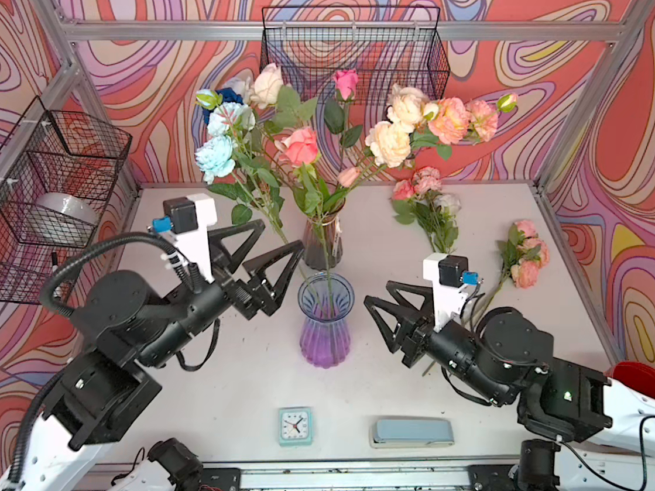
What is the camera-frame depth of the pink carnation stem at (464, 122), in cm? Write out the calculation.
Edges: (411, 144), (518, 100)
True size ~ 18.6 cm
Size in pixels = sqrt((518 - 411)**2 + (144 - 100)**2) = 116 px
Focal length ~ 430 px
Depth = focal length * true size / size in pixels = 430 * 18.6 / 116 = 68.9 cm
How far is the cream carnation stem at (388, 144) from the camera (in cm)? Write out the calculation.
Edges: (367, 131), (409, 157)
True size ~ 8.4 cm
Size in pixels = sqrt((409 - 367)**2 + (157 - 131)**2) = 49 px
Depth = focal length * true size / size in pixels = 430 * 8.4 / 49 = 73.7 cm
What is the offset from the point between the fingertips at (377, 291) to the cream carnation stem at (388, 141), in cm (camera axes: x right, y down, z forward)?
3.2, -23.5, 10.2
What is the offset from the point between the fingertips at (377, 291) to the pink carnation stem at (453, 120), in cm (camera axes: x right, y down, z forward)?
13.8, -26.6, 9.2
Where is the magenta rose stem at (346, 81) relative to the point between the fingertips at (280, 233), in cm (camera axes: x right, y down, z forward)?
9.8, -27.4, 25.3
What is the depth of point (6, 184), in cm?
71.1
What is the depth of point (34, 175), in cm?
79.1
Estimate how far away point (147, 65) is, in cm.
99.7
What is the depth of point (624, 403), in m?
0.470
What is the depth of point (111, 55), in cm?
97.1
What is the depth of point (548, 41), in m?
0.979
